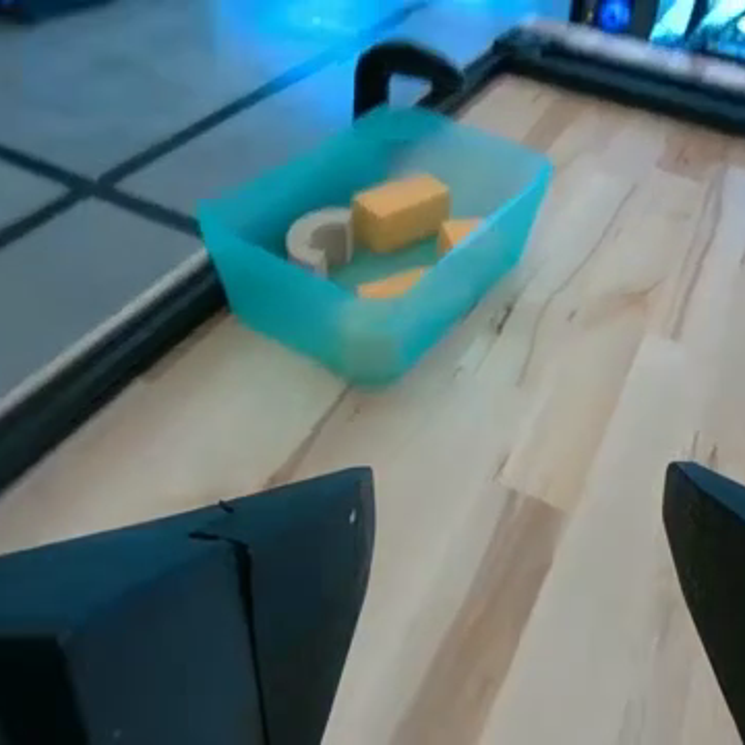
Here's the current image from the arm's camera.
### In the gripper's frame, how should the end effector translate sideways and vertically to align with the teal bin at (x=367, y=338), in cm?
Left 5.5 cm, down 3.6 cm.

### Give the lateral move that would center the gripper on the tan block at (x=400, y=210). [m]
Left 0.049 m.

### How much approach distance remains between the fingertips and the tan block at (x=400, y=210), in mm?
339 mm.

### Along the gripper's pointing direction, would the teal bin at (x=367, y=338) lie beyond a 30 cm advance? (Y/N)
N.

